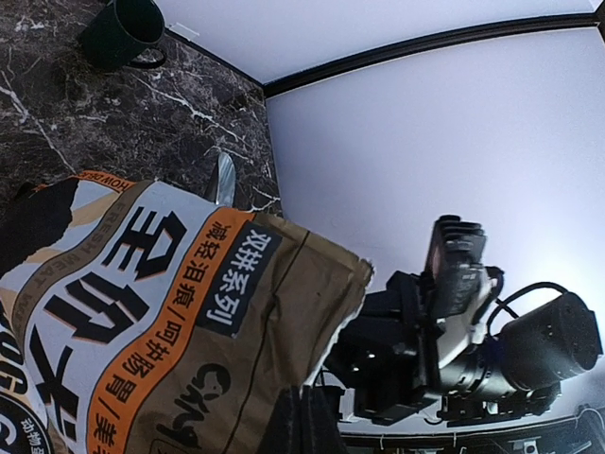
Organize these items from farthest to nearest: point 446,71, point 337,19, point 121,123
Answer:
1. point 446,71
2. point 337,19
3. point 121,123

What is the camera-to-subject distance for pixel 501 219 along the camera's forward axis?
637 mm

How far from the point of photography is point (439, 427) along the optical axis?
689mm

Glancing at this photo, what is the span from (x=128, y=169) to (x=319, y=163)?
0.523m

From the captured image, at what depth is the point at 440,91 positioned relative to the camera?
0.684m

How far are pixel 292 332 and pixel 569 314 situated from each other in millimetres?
181

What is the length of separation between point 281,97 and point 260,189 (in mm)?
322

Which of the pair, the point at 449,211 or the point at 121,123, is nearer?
the point at 121,123

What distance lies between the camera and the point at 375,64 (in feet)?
2.449

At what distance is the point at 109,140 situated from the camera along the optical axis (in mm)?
365

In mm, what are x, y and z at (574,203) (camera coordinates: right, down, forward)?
(647, -56, 555)

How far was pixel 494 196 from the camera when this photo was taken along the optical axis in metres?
0.642

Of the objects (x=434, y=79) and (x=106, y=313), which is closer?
(x=106, y=313)

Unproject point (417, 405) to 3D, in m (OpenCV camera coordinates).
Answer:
(0.075, 0.108, 0.168)

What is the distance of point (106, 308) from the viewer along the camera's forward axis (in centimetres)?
13.1

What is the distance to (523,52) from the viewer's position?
581 millimetres

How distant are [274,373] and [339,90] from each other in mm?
805

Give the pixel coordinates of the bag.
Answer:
[170, 312]
